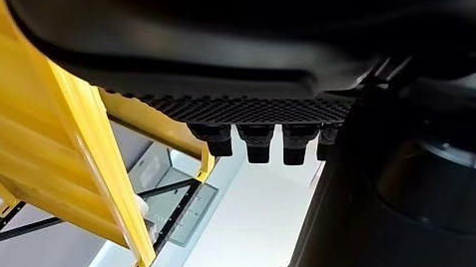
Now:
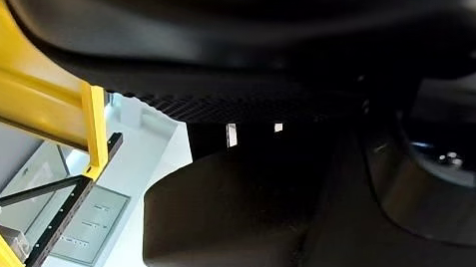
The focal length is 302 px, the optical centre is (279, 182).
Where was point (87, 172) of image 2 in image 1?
[198, 176]
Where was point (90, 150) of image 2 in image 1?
[202, 160]
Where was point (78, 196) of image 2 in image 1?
[191, 196]
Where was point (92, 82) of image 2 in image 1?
on the gripper
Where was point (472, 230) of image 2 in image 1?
on the gripper
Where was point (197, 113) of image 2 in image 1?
on the gripper
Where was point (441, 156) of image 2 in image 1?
on the gripper
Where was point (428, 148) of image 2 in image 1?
on the gripper
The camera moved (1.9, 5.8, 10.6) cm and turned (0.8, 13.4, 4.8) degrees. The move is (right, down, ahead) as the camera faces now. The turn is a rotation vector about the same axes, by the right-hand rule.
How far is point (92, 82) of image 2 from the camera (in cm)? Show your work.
Same point in image 1: it moves with the camera, so can't triangulate
Depth by eye: about 6.2 cm
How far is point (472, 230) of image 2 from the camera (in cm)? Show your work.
Same point in image 1: it moves with the camera, so can't triangulate
Depth by eye: about 6.0 cm
